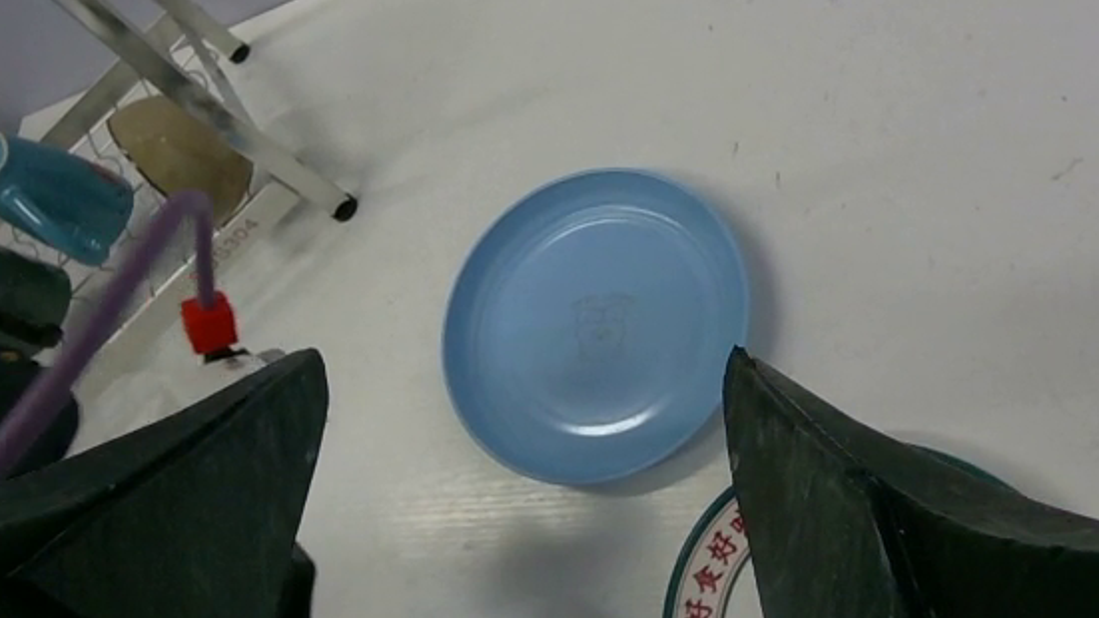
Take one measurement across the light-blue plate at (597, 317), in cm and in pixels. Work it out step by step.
Actual size ≈ 19.9 cm
Edge pixels: (533, 478), (654, 176)
Size in pixels = √((654 - 533)² + (478 - 176)²) = 325 px
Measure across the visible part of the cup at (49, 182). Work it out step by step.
Actual size ≈ 7.1 cm
Edge pixels: (26, 230), (65, 152)
Size in pixels = √((65 - 26)² + (230 - 152)²) = 87 px
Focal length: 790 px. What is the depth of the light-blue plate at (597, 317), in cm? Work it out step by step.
Depth = focal length × actual size / size in pixels = 790 × 19.9 / 325 = 48.4 cm
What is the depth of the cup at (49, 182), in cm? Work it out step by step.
Depth = focal length × actual size / size in pixels = 790 × 7.1 / 87 = 64.5 cm
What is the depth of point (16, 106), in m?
0.92
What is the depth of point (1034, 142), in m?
0.42
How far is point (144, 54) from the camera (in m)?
0.49
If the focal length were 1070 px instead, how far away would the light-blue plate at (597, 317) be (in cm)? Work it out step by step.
Depth = focal length × actual size / size in pixels = 1070 × 19.9 / 325 = 65.5 cm
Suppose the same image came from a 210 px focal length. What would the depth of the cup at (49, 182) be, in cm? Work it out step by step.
Depth = focal length × actual size / size in pixels = 210 × 7.1 / 87 = 17.1 cm
